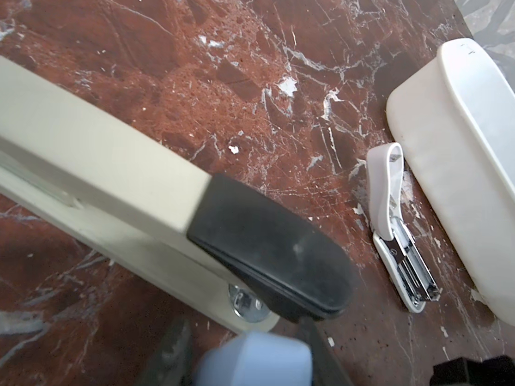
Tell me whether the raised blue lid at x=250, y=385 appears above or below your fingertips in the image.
below
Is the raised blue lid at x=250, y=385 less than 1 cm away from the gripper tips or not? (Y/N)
N
